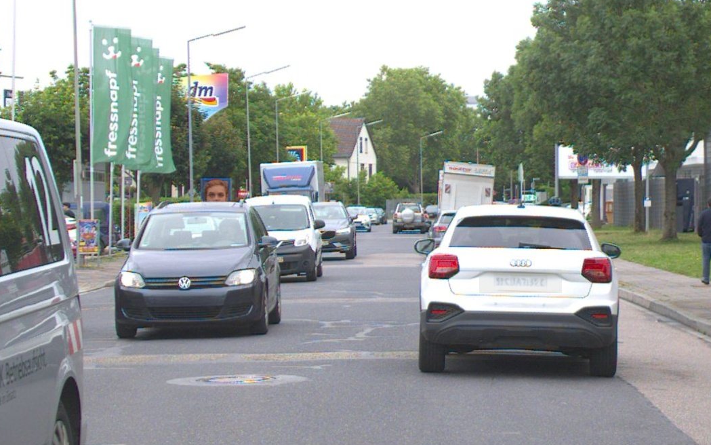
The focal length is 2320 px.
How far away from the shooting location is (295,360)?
75.2 ft

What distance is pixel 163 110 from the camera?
72.4 meters

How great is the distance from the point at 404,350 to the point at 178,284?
387 centimetres

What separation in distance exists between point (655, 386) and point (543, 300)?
127 cm

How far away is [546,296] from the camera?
19.7 metres

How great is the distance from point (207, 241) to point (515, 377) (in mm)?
9745

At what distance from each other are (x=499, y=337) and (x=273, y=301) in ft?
24.2

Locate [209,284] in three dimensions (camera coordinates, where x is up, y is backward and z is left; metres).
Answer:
(-0.71, -26.66, 1.68)

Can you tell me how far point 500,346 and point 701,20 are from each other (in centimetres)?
5453

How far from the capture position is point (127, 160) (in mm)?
68355

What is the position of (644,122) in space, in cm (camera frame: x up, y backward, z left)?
(319, -7437, -929)

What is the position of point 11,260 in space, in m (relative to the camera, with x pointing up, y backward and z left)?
(-0.13, -8.04, 1.18)

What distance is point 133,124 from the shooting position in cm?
6850

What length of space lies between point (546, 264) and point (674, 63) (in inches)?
2123

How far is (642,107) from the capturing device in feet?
242

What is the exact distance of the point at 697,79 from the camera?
7309 centimetres

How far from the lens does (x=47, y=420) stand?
948cm

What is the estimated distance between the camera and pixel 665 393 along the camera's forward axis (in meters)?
19.2
